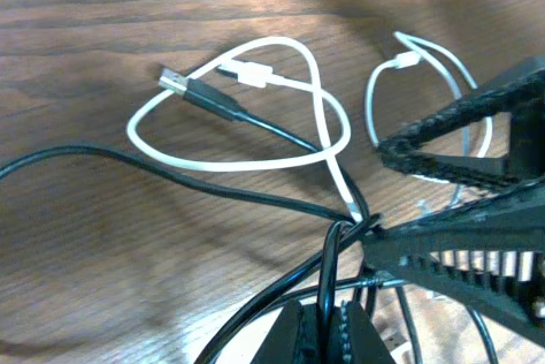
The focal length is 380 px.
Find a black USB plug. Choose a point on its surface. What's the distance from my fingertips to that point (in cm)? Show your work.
Where the fingertips would meet: at (322, 323), depth ~ 9.5 cm
Black USB plug: at (193, 90), depth ~ 19.1 cm
Ahead = object depth - fingertip depth = 19.1 - 9.5 = 9.6 cm
Right of the fingertips ~ -6.7 cm
Down from the fingertips ~ -8.5 cm
Straight-line distance = sqrt(ahead**2 + right**2 + down**2) = sqrt(9.6**2 + (-6.7)**2 + (-8.5)**2) = 14.5 cm
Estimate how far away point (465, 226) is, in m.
0.113
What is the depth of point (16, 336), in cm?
15.1
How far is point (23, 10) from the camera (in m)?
0.173
